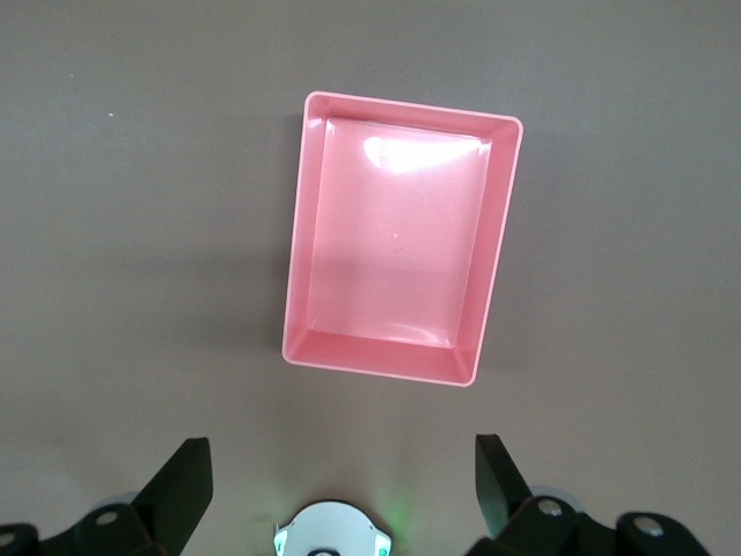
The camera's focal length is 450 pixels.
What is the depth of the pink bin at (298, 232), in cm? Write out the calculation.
Real size: about 24.6 cm
Edges: (293, 226), (499, 253)
Size in the image = sqrt((499 - 293)^2 + (253 - 226)^2) = 208 px
Depth = focal length * real size / size in the image = 450 * 24.6 / 208 = 53.2 cm
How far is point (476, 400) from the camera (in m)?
0.667
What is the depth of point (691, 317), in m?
0.625
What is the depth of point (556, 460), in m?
0.685
